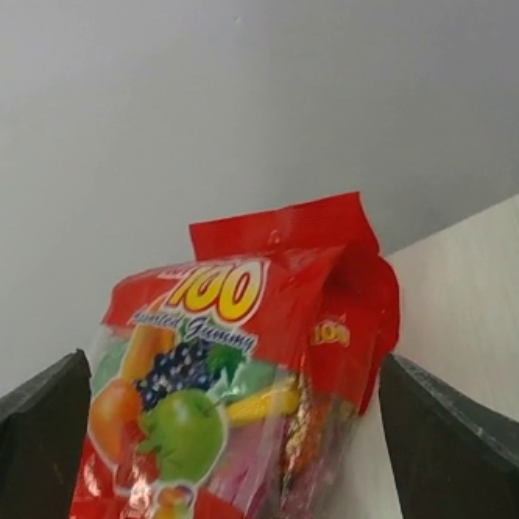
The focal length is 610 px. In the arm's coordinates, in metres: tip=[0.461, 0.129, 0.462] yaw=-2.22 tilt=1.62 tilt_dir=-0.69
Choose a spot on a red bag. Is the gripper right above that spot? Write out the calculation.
Red bag: pixel (236, 356)
Going straight down, the gripper lands at: (437, 499)
Offset right in the image ≈ -0.036 m
Offset up in the image ≈ 0.046 m
Image right, in the arm's axes = (cos(yaw), sin(yaw)) = (cos(-2.22), sin(-2.22)) = (-0.605, -0.797)
Image up, in the arm's axes = (-sin(yaw), cos(yaw)) = (0.797, -0.605)
Move = offset right · image right + offset up · image up = -0.036 · (-0.605, -0.797) + 0.046 · (0.797, -0.605) = (0.058, 0.001) m
Target = tip + move = (0.461, 0.129) + (0.058, 0.001) = (0.519, 0.130) m
Length of the move = √(0.058² + 0.001²) = 0.058 m
Lined up (within 0.02 m)? 0.058 ≥ 0.02, so no
